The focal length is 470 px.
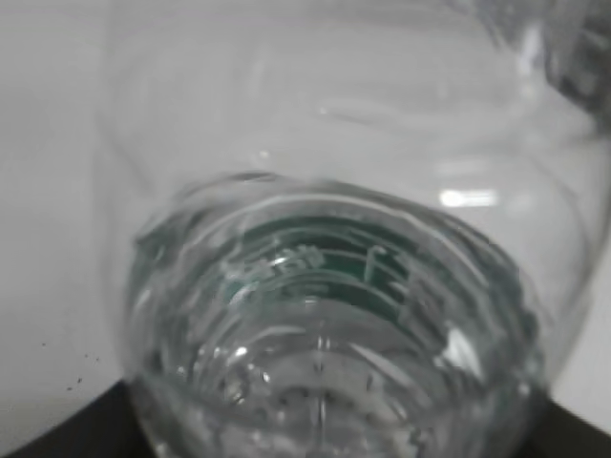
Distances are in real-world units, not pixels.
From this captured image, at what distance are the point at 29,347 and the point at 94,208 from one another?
84 millimetres

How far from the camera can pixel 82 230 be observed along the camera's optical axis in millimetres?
218

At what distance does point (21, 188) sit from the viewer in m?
0.24

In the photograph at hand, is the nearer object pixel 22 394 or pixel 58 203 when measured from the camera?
pixel 22 394

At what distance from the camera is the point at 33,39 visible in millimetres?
386

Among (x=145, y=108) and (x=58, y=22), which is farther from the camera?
(x=58, y=22)

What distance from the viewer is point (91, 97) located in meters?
0.32

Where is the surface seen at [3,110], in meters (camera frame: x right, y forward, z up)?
(-0.187, 0.294, 0.064)

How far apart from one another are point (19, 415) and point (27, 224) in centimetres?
9.7

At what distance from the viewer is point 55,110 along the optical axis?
300 mm

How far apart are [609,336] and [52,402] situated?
0.23 m

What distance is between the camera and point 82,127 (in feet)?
0.94

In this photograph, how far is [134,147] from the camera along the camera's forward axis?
284 millimetres

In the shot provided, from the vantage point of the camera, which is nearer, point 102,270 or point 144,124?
point 102,270

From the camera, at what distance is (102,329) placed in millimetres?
178

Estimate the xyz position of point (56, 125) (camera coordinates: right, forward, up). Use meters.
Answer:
(-0.150, 0.286, 0.053)

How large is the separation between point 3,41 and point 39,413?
34.4 centimetres
